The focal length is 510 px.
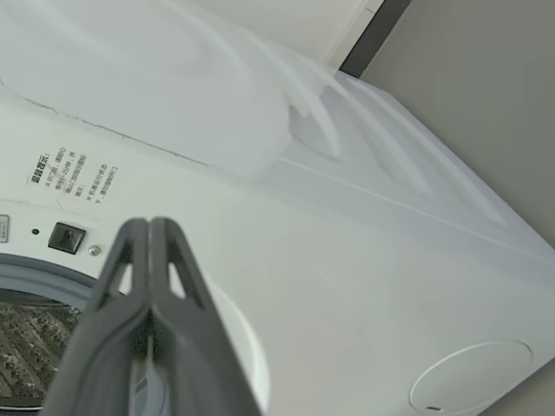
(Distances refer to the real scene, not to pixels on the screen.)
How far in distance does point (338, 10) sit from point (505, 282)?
62.9 cm

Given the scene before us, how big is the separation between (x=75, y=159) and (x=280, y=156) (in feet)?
0.54

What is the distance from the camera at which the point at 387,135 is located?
0.66m

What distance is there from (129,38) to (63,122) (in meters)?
0.21

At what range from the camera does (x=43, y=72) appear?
0.30 meters

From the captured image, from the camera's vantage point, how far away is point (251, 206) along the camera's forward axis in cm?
34.0

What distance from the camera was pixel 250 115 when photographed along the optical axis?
0.45 meters

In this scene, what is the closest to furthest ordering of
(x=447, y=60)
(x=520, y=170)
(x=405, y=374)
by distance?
(x=405, y=374) < (x=520, y=170) < (x=447, y=60)

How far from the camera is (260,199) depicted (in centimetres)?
33.9

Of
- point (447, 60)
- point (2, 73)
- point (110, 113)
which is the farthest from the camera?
point (447, 60)

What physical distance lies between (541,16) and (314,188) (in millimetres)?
497

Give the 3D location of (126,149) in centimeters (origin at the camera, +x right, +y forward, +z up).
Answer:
(-8.8, 29.0, 3.6)

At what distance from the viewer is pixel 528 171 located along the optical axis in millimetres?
665

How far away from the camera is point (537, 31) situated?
2.343ft

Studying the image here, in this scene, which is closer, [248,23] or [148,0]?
[148,0]

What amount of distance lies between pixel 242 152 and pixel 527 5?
1.812 ft

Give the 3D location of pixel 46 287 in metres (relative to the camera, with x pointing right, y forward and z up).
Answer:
(-0.173, 0.360, -0.061)

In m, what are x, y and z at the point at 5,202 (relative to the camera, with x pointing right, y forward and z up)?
(-0.179, 0.309, 0.004)

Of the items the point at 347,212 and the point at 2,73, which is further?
the point at 347,212

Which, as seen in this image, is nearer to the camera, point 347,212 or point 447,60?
point 347,212

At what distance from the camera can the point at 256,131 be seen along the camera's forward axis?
420 millimetres

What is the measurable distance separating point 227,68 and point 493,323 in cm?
34.0

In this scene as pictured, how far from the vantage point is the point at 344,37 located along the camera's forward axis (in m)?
0.96
